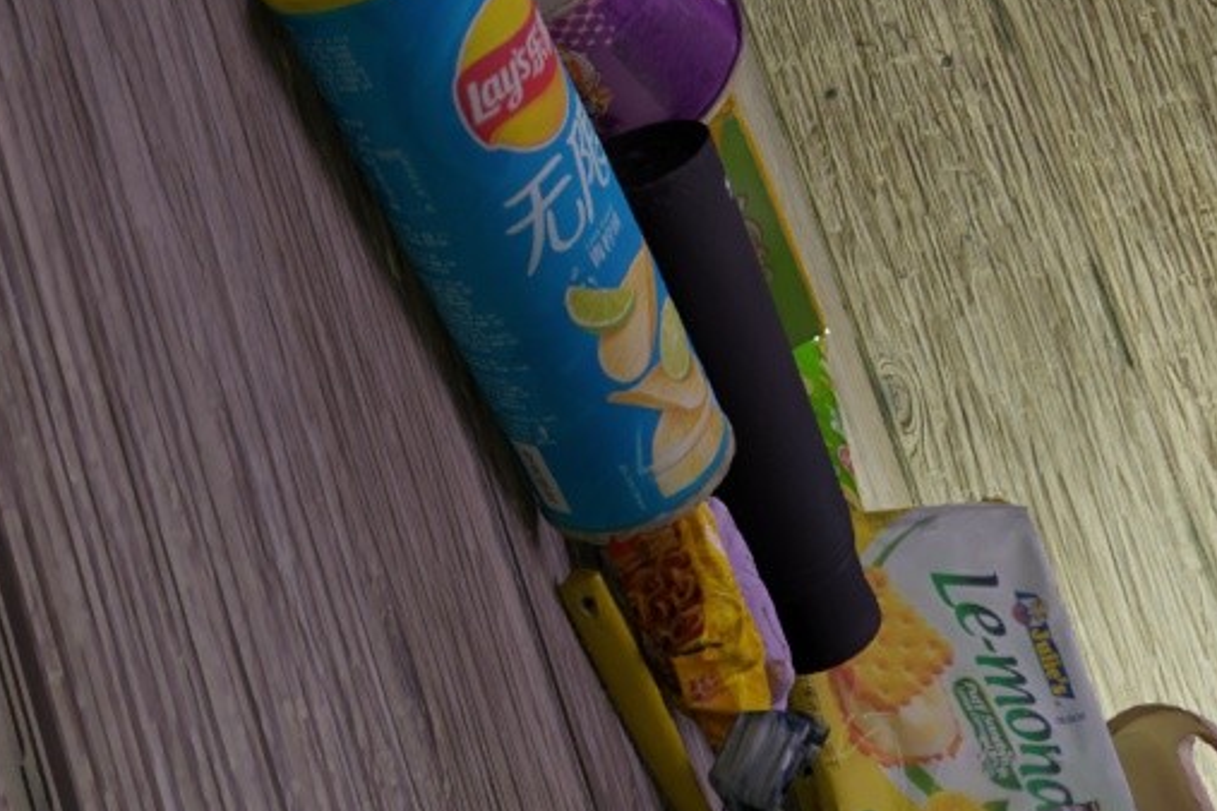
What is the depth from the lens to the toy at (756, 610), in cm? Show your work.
Opposite edges: (714, 498), (783, 708)
True size parallel to the image plane ≈ 8.9 cm
Size in the image = sqrt((783 - 714)^2 + (708 - 498)^2) = 221 px
Focal length ≈ 2200 px
Depth = focal length * true size / size in the image = 2200 * 8.9 / 221 = 88.6 cm
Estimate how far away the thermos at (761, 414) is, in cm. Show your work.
Opposite edges: (656, 123), (838, 666)
True size parallel to the image plane ≈ 24.4 cm
Size in the image = sqrt((838 - 656)^2 + (666 - 123)^2) = 573 px
Depth = focal length * true size / size in the image = 2200 * 24.4 / 573 = 93.7 cm
